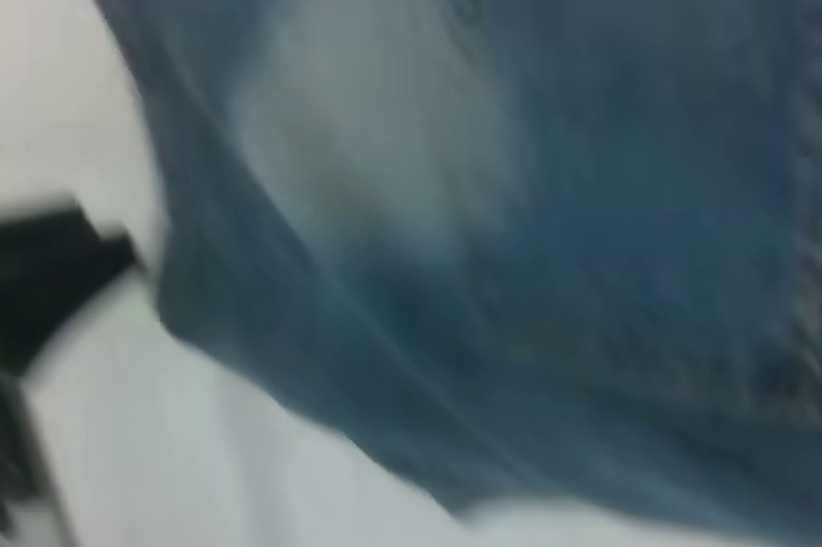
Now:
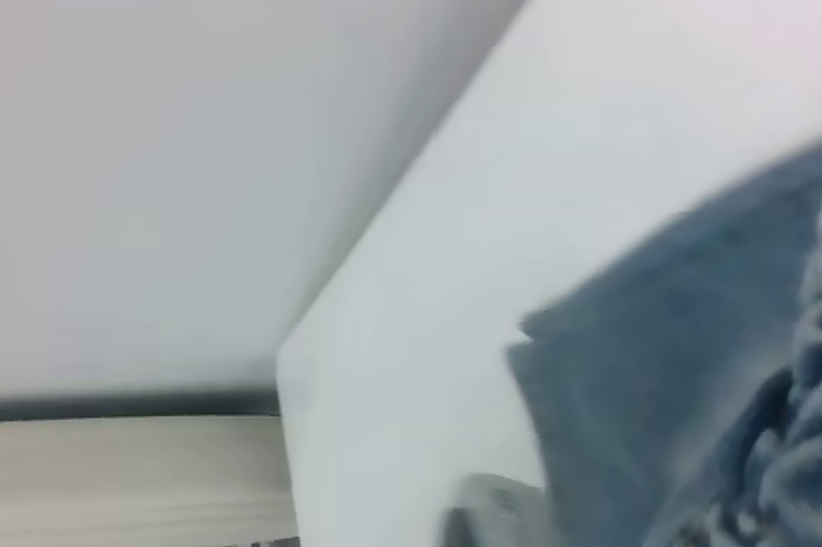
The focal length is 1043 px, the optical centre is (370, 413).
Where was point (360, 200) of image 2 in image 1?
out of view
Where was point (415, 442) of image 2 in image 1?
[76, 149]
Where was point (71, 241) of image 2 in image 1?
out of view
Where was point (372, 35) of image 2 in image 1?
out of view
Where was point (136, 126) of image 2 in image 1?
out of view
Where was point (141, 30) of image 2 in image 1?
out of view
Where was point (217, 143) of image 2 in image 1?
out of view
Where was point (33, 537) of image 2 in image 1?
out of view
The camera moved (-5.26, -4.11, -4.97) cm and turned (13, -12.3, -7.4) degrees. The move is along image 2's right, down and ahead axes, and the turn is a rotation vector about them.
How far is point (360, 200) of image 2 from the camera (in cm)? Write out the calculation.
Same point in image 1: out of view, so can't triangulate
Estimated depth ≈ 74.1 cm
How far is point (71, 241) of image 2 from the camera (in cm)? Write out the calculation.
Same point in image 1: out of view, so can't triangulate
Estimated depth ≈ 73.1 cm
